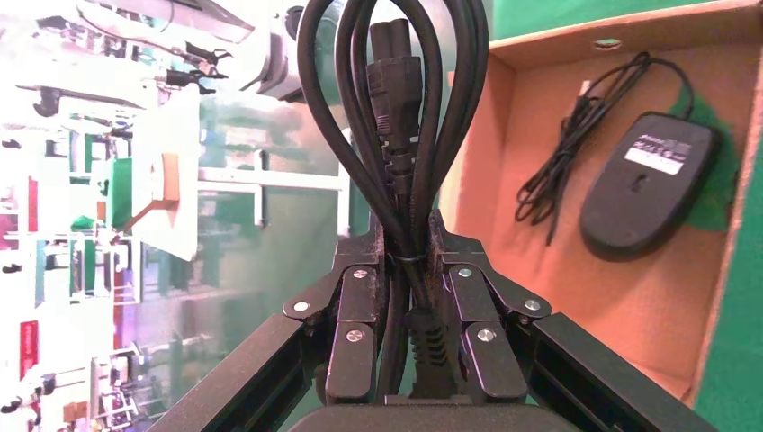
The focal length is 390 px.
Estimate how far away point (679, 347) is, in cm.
26.6
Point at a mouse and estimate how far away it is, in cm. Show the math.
Position in the image: (647, 185)
Edges: (602, 257), (688, 121)
Apparent span = sqrt((688 - 602)**2 + (257 - 121)**2) = 161 px
Physical span ~ 10.6 cm
Distance = focal length * physical span / apparent span = 390 * 10.6 / 161 = 25.7 cm
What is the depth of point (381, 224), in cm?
14.9
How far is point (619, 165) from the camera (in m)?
0.275
